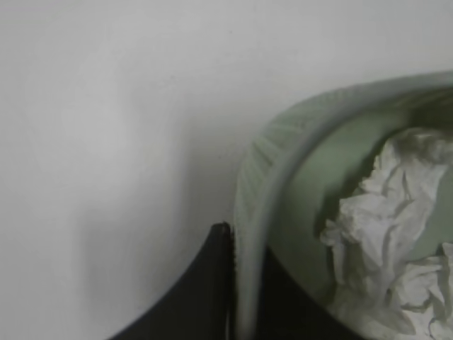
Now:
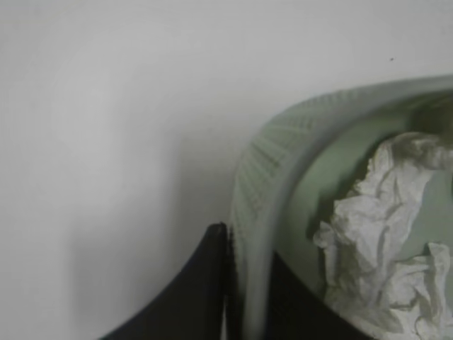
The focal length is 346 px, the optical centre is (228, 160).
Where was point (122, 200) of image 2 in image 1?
[175, 92]
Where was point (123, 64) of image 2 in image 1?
out of view
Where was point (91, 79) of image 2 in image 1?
out of view
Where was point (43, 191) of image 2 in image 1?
[101, 80]
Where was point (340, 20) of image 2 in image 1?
out of view
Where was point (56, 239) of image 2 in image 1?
[113, 128]
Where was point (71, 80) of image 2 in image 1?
out of view
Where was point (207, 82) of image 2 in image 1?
out of view
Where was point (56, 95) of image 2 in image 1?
out of view
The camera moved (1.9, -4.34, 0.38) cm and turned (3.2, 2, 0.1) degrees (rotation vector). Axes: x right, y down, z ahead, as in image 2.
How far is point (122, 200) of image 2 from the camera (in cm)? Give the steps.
Match in image 1: (175, 92)
Lens distortion: small
With the camera's turn undone = (175, 92) rotated by (-3.2, -2, -0.1) degrees = (163, 112)
Shift in y = 112 - 200 = -88 px
Pixels from centre = 112 - 160 = -48 px
Depth = (focal length * move down - pixels from centre * move ahead) / shift = (346 * (-4.34) - (-48) * 0.38) / (-88) = (-1501.64 - (-18.24)) / (-88) = -1483.4 / (-88) = 16.9 cm
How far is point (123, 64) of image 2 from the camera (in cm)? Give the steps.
Match in image 1: out of view, so can't triangulate
Estimated depth ~ 16.5 cm
